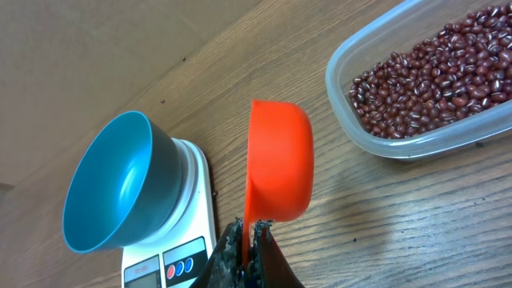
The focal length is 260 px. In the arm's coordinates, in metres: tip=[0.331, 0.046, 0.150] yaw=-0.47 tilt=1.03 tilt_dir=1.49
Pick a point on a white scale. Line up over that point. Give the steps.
White scale: pixel (164, 260)
Spot straight below the gripper: (356, 262)
Gap right in the image ≈ -0.213 m
Gap up in the image ≈ 0.006 m
Image right, in the arm's axes = (cos(yaw), sin(yaw)) = (cos(-0.47), sin(-0.47)) = (0.892, -0.453)
Image up, in the arm's axes = (-sin(yaw), cos(yaw)) = (0.453, 0.892)
Move = gap right · image right + gap up · image up = -0.213 · (0.892, -0.453) + 0.006 · (0.453, 0.892) = (-0.187, 0.102) m
New position = tip + move = (0.331, 0.046) + (-0.187, 0.102) = (0.144, 0.148) m
Length of the move = √((-0.187)² + 0.102²) = 0.213 m
Lined up before moving (within 0.02 m)? 0.213 ≥ 0.02, so no
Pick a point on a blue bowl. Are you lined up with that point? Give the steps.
Blue bowl: pixel (123, 191)
Spot straight below the gripper: (356, 262)
Gap right in the image ≈ -0.296 m
Gap up in the image ≈ 0.097 m
Image right, in the arm's axes = (cos(yaw), sin(yaw)) = (cos(-0.47), sin(-0.47)) = (0.892, -0.453)
Image up, in the arm's axes = (-sin(yaw), cos(yaw)) = (0.453, 0.892)
Move = gap right · image right + gap up · image up = -0.296 · (0.892, -0.453) + 0.097 · (0.453, 0.892) = (-0.220, 0.221) m
New position = tip + move = (0.331, 0.046) + (-0.220, 0.221) = (0.111, 0.267) m
Length of the move = √((-0.220)² + 0.221²) = 0.312 m
Lined up (within 0.02 m)? 0.312 ≥ 0.02, so no
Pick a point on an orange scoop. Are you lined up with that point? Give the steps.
Orange scoop: pixel (280, 153)
Spot straight below the gripper: (356, 262)
Gap right in the image ≈ 0.016 m (as if seen from straight overhead; perspective puts the point's pixel left of the landing spot)
Gap up in the image ≈ 0.027 m
Image right, in the arm's axes = (cos(yaw), sin(yaw)) = (cos(-0.47), sin(-0.47)) = (0.892, -0.453)
Image up, in the arm's axes = (-sin(yaw), cos(yaw)) = (0.453, 0.892)
Move = gap right · image right + gap up · image up = 0.016 · (0.892, -0.453) + 0.027 · (0.453, 0.892) = (0.027, 0.017) m
New position = tip + move = (0.331, 0.046) + (0.027, 0.017) = (0.358, 0.063) m
Length of the move = √(0.027² + 0.017²) = 0.032 m
Lined up (within 0.02 m)? 0.032 ≥ 0.02, so no
